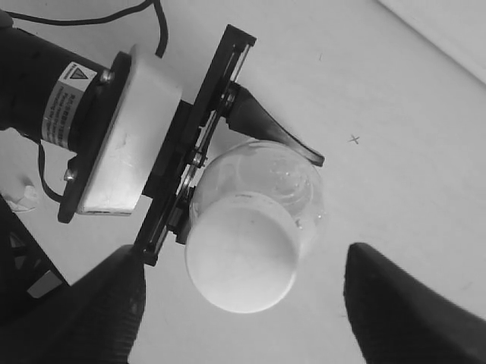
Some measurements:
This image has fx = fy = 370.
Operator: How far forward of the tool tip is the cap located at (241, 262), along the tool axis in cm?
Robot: 0.7 centimetres
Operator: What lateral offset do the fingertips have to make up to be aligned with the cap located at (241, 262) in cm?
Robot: left: 0.2 centimetres
